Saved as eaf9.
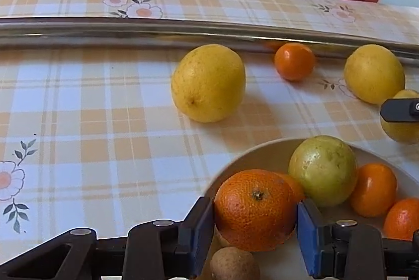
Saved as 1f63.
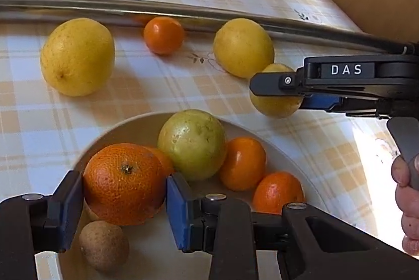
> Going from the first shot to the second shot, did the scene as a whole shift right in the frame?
no
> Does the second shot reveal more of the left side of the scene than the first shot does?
no
